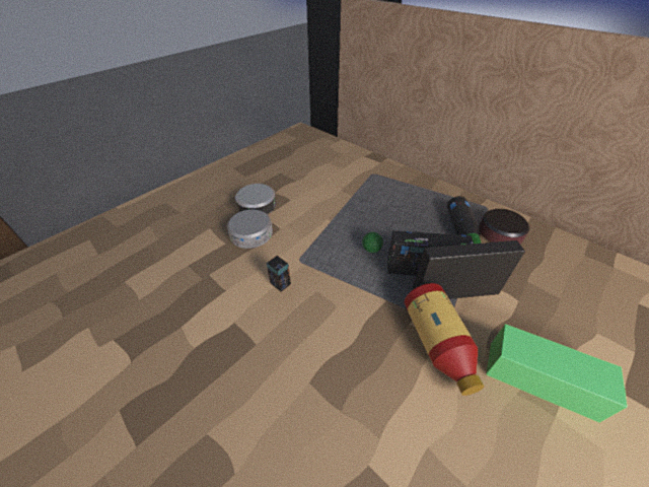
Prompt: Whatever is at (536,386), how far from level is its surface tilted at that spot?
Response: approximately 90 degrees

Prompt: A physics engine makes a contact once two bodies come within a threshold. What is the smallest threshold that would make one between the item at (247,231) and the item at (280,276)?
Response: approximately 3.4 inches

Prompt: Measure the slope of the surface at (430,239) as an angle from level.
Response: approximately 0 degrees

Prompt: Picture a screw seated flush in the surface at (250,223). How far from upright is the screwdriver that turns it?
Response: approximately 0 degrees

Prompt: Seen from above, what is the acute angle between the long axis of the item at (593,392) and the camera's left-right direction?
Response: approximately 27 degrees

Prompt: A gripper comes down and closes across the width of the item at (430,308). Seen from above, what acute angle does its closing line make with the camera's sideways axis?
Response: approximately 12 degrees

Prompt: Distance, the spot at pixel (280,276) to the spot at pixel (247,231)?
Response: approximately 5.3 inches

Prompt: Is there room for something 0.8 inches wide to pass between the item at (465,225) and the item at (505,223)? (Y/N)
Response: N

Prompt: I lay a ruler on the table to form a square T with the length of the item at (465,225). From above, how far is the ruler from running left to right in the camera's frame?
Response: approximately 3 degrees

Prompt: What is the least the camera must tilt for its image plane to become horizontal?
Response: approximately 45 degrees

